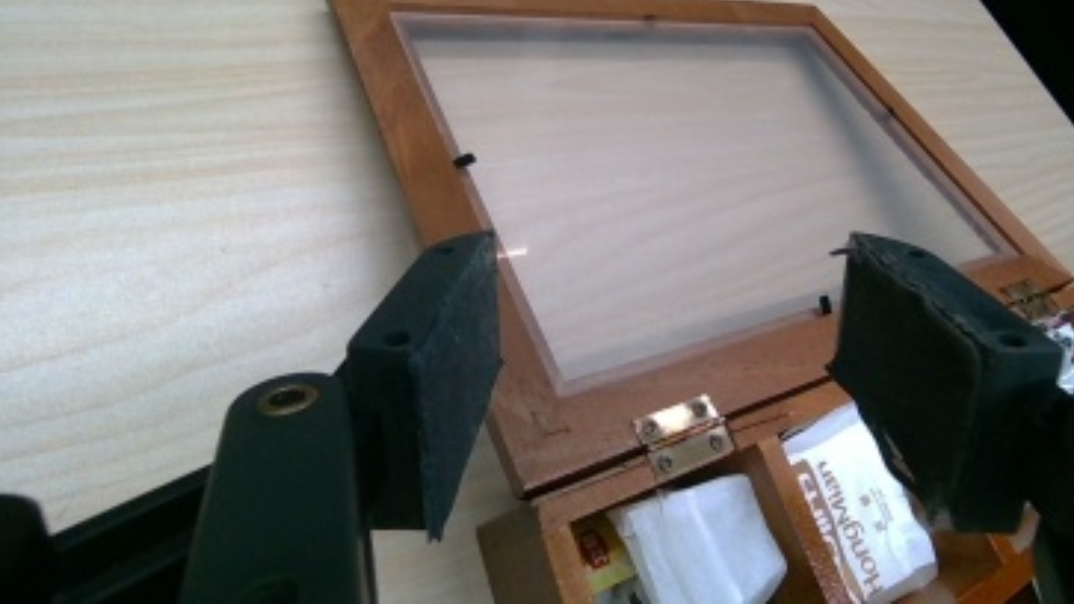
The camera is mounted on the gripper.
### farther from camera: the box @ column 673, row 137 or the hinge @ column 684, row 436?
The box

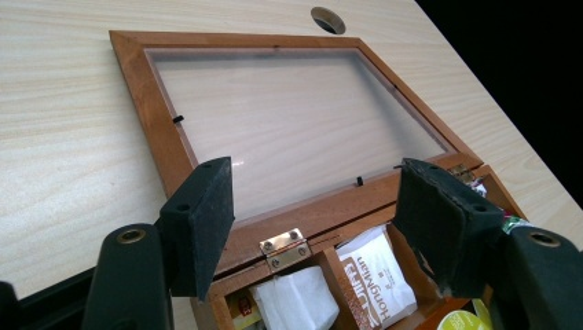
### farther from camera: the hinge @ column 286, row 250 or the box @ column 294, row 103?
The box

